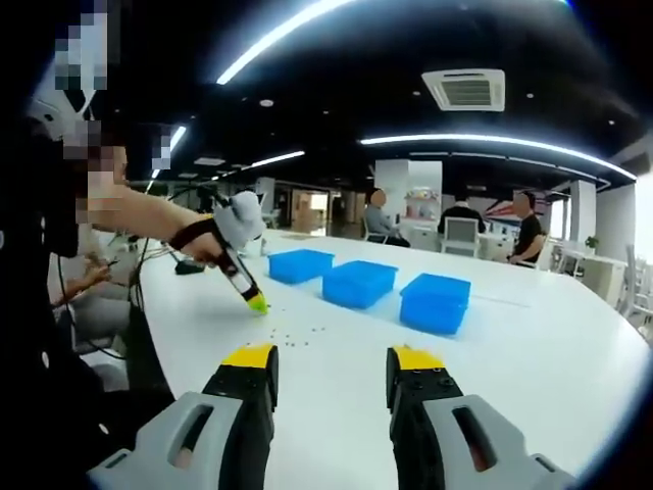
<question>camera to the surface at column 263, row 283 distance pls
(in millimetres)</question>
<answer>515 millimetres.</answer>
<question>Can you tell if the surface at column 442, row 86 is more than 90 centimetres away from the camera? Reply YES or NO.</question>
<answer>YES.</answer>
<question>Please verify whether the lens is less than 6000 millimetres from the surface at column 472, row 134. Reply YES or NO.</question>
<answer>YES.</answer>
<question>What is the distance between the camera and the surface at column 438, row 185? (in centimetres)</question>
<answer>Estimated at 361.8 centimetres.</answer>
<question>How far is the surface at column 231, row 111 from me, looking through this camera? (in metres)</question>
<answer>Close to 2.757 metres.</answer>
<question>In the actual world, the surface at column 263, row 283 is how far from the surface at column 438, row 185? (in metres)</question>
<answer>About 4.009 metres.</answer>
